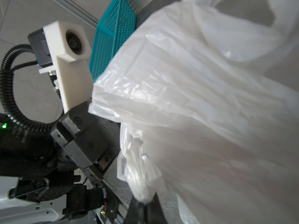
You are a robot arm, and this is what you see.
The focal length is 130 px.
Quick check: how far is the handle strip at (141, 180) from the spot at (16, 150)?
=> 14.7 cm.
I'm trying to figure out how much farther back the spot at (34, 159) is than the handle strip at (141, 180). Any idea?
=> 6.8 cm.
Estimate depth: the spot at (94, 56).
=> 64.3 cm.
Give the depth of the spot at (16, 150) relative to the camera.
=> 13.0 cm.
What's the distance to the spot at (166, 42) from the camera position?
=> 6.2 cm.
How far apart, point to point, are the spot at (166, 42) and the spot at (100, 170)?
=> 11.6 cm.
